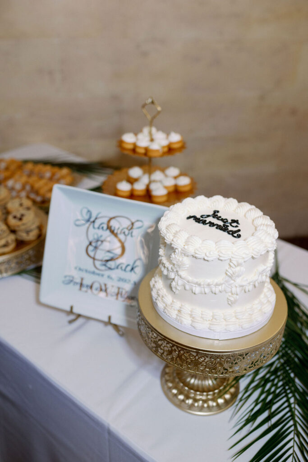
**Question:** Tell me if the gold serving tray at <146, 197> is beyond 0.8 m from the camera. Yes or no?
**Answer:** yes

**Question:** The spot at <292, 263> is how far from the camera? Tell me briefly.
**Answer:** Roughly 1.32 m from the viewpoint.

**Question:** i need the depth for the white wedding cake at <214, 267>
Tell me briefly.
**Answer:** About 0.90 m from the camera.

**Question:** What distance separates the spot at <21, 242> from the camera? Tell me briefly.
**Answer:** Looks like 1.27 m.

**Question:** How far is the spot at <256, 393> from me, looking through this camera? Tell me briefly.
**Answer:** Close to 1.03 m.

**Question:** Could you work out the distance between the white wedding cake at <214, 267> and the gold serving tray at <146, 197>? Tell me briefly.
**Answer:** About 0.59 m apart.

**Question:** What depth does the camera see the spot at <148, 24> at? Tell me briefly.
**Answer:** I'd say 1.96 m.

**Question:** How far apart are the spot at <256, 393> and the spot at <292, 263> in real space, point to point? Tell me briefly.
**Answer:** Looks like 0.38 m.

